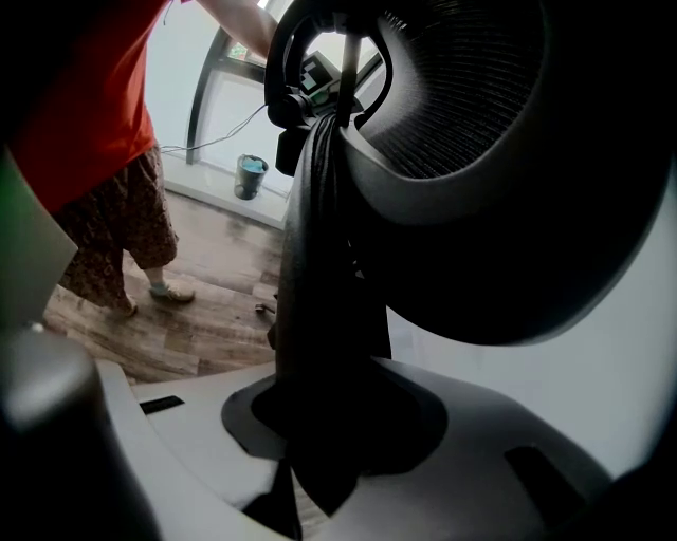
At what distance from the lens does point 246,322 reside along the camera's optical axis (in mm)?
767

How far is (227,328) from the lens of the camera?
703mm

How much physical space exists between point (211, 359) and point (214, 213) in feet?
3.230

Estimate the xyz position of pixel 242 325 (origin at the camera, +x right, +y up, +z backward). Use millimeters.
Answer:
(-511, -296, -748)

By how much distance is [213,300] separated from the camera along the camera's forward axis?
28.58 inches

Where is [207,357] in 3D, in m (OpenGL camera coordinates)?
(-0.633, -0.422, -0.584)

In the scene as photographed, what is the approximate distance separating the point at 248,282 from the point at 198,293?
289 mm

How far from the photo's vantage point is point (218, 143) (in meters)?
0.856

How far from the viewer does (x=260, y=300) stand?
0.865 meters

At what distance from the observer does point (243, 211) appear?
1.077 metres

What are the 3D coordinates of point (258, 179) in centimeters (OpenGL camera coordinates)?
(-57.0, 64.7, -97.2)

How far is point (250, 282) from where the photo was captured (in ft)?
2.904

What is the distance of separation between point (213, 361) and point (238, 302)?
336mm

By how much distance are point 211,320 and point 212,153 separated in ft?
4.152

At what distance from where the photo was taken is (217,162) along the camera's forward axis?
3.183ft

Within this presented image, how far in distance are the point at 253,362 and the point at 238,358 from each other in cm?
7.7

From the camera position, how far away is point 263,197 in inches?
45.62
